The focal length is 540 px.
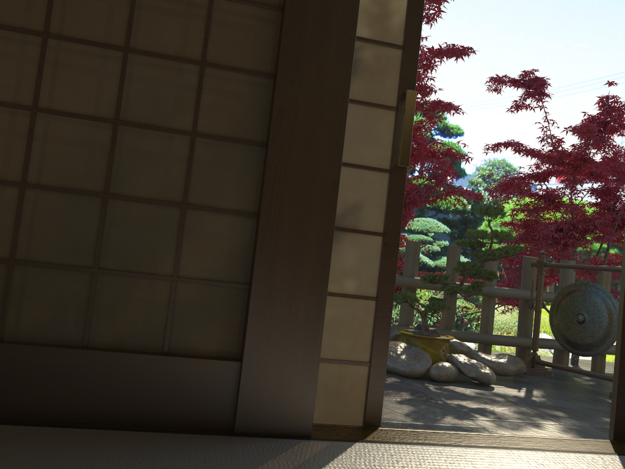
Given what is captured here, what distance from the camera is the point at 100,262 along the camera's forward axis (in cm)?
179

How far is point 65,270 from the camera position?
5.79 ft

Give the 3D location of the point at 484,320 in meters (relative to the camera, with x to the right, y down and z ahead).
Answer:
(1.59, 0.79, 5.01)

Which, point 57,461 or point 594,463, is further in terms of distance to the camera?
point 594,463

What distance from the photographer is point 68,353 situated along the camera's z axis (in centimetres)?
171

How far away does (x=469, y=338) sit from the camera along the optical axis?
4.83 metres

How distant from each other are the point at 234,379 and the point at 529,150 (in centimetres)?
544

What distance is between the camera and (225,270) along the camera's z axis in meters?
1.87

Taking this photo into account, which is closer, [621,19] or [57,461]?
[57,461]

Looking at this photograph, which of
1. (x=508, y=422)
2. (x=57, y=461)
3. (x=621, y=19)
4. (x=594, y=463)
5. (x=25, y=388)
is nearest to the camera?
(x=57, y=461)

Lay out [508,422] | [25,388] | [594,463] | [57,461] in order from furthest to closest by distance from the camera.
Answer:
1. [508,422]
2. [594,463]
3. [25,388]
4. [57,461]

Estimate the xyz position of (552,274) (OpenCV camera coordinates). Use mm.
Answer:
(2898, 484, 6547)

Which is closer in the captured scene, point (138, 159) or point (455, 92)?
point (138, 159)

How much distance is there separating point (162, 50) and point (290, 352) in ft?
3.66

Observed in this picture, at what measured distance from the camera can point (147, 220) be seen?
5.98 ft

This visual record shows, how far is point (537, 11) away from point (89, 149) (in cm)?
904

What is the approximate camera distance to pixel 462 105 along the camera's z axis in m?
8.85

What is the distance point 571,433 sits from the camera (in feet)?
8.84

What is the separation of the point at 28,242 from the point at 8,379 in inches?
16.9

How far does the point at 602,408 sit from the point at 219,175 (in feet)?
9.74

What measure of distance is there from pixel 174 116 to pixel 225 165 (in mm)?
236

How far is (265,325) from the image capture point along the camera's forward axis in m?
1.80

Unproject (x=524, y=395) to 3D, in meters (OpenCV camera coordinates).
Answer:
(1.40, 1.06, 3.57)
